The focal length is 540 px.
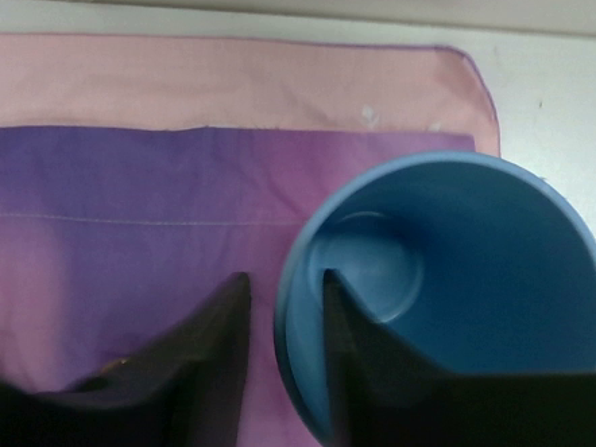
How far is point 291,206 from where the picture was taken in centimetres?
26.1

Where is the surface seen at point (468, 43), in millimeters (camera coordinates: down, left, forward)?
(-95, -90, 276)

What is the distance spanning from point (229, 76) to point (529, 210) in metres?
0.17

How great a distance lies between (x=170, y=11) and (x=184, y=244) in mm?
122

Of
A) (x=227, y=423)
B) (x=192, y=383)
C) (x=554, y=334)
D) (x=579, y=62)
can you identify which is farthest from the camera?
(x=579, y=62)

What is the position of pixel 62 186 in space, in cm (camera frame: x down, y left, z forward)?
(-1.8, 11.4, 25.9)

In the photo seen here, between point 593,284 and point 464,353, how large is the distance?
1.98 inches

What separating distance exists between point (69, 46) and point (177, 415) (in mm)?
252

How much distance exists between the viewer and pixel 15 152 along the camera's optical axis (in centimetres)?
26.0

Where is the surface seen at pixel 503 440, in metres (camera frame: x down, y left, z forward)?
(0.013, -0.012, 0.031)

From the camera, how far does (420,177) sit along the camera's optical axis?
0.16m

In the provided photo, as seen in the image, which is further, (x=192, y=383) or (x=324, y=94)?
(x=324, y=94)

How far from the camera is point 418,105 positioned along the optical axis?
0.27 meters

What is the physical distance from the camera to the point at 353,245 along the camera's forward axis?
221 mm

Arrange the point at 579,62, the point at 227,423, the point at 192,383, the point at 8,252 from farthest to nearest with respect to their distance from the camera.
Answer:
the point at 579,62 → the point at 8,252 → the point at 227,423 → the point at 192,383

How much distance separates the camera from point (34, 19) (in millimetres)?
271

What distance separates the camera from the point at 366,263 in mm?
219

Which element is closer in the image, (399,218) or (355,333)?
(355,333)

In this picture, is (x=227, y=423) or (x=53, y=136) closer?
(x=227, y=423)

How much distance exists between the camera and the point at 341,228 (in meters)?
0.22

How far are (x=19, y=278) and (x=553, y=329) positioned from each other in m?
0.23

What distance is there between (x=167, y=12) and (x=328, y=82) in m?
0.09

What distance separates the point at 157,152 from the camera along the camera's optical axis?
262 millimetres
